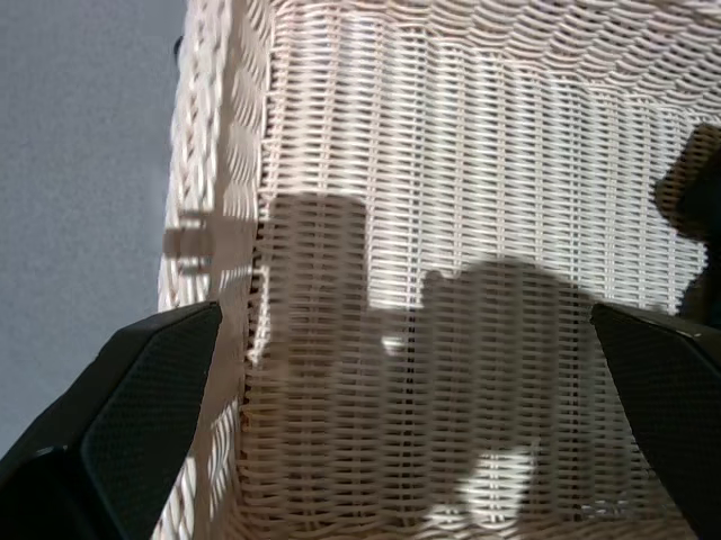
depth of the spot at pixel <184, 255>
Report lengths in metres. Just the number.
0.151

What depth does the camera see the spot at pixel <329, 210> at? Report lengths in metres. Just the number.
0.219

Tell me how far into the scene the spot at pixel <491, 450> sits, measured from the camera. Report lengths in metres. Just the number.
0.233

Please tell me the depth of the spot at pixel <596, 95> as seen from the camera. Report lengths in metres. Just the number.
0.253

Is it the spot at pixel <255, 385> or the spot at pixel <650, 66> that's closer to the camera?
spot at pixel <255, 385>

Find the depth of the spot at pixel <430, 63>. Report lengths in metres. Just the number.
0.233

